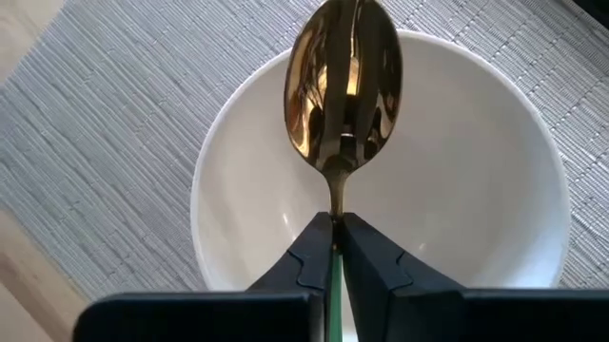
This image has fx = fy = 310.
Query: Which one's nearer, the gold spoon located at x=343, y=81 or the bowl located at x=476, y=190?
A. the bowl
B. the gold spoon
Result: B.
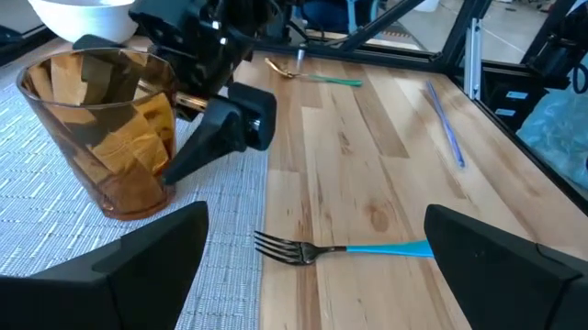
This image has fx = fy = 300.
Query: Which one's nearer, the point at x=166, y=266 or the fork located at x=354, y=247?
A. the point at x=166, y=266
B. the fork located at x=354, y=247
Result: A.
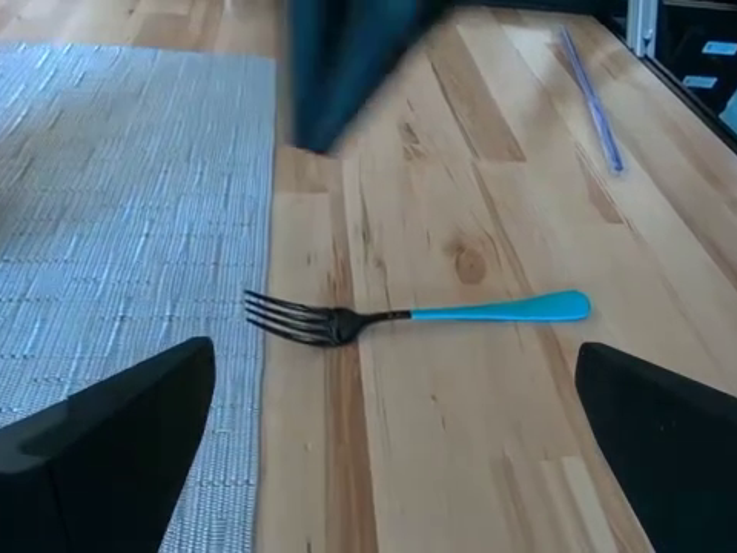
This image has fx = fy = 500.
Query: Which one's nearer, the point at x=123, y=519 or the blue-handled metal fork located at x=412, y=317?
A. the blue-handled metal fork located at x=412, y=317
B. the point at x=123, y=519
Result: B.
